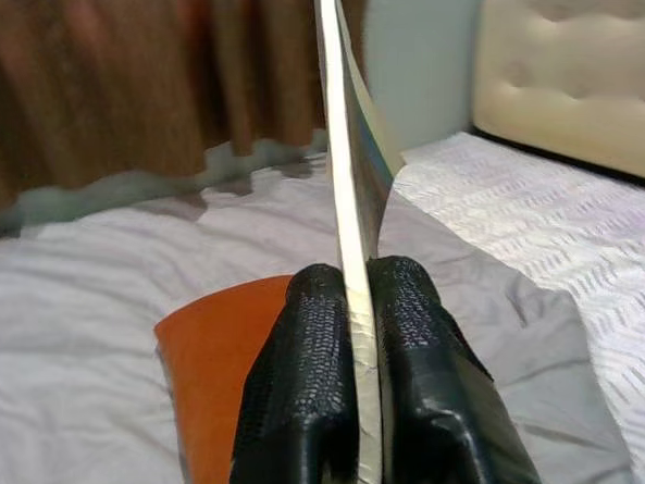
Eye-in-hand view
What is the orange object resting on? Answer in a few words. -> A bed with grey bedding
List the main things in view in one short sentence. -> A black gripper holding a thin, flat item, an orange object, a bed with grey and white bedding, a brown curtain and a cream tufted headboard are in view.
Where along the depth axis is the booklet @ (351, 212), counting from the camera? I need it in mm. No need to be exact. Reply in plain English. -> It's 89 millimeters away.
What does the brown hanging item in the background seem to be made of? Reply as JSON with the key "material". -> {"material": "fabric"}
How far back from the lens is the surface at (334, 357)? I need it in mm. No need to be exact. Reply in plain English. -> 65 millimeters.
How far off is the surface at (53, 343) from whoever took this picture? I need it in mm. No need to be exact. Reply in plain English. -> About 597 millimeters.
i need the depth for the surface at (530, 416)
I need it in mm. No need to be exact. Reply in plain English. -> About 399 millimeters.
